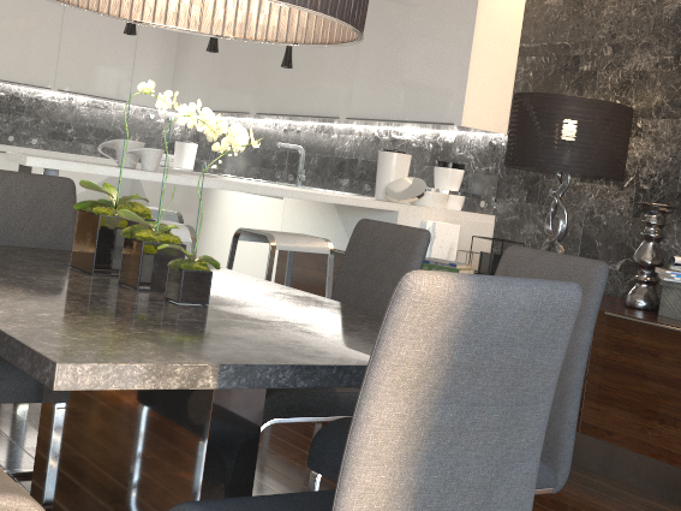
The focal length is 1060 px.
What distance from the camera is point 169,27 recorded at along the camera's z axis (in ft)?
9.28

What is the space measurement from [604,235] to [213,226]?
2.93 m

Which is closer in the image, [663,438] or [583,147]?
[663,438]

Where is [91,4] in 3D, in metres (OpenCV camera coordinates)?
(-0.61, -0.62, 2.62)

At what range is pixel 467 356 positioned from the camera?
5.06 ft

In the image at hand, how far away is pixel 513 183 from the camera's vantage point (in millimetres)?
5914

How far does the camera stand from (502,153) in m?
5.98

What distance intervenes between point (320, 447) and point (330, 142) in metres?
4.95

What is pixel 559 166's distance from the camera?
488cm

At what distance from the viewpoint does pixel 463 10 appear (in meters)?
5.83

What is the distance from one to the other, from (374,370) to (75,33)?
732 centimetres

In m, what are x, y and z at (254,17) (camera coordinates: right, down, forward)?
(-0.20, -0.55, 2.44)

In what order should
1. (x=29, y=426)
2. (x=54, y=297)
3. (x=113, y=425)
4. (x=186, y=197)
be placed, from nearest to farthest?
(x=54, y=297) < (x=113, y=425) < (x=29, y=426) < (x=186, y=197)

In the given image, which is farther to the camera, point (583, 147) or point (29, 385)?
point (583, 147)

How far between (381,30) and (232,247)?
213cm

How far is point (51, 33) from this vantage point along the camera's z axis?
26.7 feet

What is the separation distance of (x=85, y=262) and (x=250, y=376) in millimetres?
1085

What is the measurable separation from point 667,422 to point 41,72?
5.74 metres

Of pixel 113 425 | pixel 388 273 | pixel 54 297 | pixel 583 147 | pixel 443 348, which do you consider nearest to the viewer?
pixel 443 348

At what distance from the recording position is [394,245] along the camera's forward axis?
3240 mm

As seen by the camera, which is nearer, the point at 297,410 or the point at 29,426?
the point at 297,410

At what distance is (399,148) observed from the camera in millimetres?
6748

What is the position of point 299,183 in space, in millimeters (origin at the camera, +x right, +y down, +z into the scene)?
(-279, -501, 7337)
